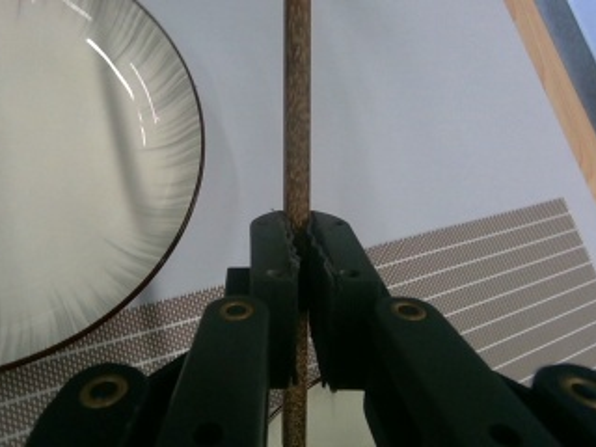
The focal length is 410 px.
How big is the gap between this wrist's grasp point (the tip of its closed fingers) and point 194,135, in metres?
0.086

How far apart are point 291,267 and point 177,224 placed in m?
0.093

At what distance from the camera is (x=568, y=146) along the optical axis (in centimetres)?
34.4

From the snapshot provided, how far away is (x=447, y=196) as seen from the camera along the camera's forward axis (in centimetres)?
27.6

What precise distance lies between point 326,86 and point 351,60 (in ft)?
0.103

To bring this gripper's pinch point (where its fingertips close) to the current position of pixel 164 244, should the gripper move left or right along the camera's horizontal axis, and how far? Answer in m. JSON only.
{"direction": "left", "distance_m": 0.051}

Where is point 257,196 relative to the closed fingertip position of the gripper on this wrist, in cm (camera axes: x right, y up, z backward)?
(-2.1, 2.1, -10.7)

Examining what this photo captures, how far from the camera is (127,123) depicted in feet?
0.605

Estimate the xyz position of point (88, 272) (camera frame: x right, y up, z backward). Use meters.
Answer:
(-0.085, -0.020, -0.157)

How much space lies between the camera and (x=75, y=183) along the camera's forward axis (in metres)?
0.173

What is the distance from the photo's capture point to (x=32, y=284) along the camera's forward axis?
152 mm

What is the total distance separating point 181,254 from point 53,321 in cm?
6.7

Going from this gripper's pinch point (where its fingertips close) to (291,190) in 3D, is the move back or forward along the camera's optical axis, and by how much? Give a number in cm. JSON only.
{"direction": "back", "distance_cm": 1.9}

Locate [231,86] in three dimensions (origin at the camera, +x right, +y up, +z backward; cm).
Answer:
(-3.9, 8.0, -23.2)

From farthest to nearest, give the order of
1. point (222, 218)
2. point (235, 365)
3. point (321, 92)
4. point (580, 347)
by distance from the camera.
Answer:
point (580, 347) → point (321, 92) → point (222, 218) → point (235, 365)

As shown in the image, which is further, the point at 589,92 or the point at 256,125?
the point at 589,92

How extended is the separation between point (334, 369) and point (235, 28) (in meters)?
0.226

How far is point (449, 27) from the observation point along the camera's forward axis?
0.326 m

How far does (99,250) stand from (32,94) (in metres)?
0.082

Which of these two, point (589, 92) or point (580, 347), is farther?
point (589, 92)

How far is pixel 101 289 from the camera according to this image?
15.0 centimetres

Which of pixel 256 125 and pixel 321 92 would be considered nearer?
pixel 256 125

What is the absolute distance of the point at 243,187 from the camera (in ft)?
0.715

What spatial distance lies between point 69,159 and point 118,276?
0.210ft

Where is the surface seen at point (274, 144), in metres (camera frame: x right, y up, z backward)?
(-0.014, 0.046, -0.233)

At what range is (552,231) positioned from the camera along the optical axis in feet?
1.009

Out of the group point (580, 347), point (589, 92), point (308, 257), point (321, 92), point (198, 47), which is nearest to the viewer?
point (308, 257)
